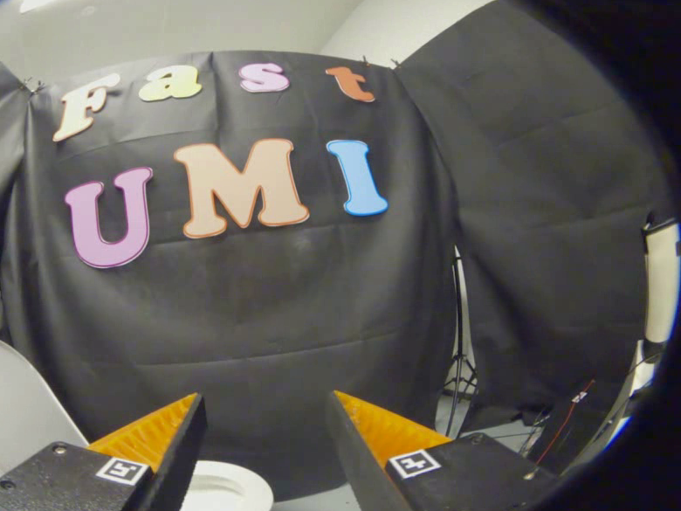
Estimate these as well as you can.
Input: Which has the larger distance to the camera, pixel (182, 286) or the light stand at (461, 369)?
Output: The light stand at (461, 369).
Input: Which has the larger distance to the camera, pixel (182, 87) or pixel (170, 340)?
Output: Pixel (182, 87).
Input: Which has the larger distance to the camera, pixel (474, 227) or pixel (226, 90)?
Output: Pixel (474, 227).
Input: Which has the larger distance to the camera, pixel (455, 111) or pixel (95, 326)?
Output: Pixel (455, 111).
